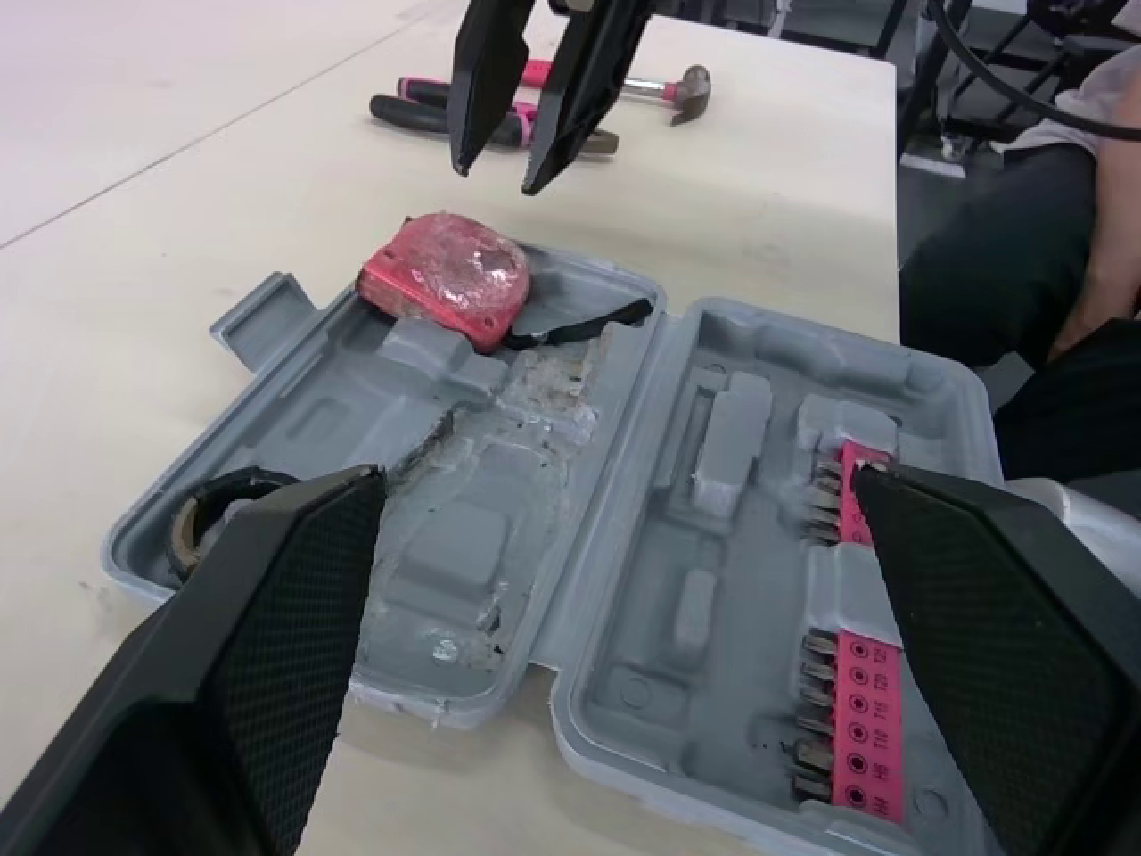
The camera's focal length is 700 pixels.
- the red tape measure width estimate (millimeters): 60
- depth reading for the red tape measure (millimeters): 277
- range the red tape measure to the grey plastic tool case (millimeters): 130
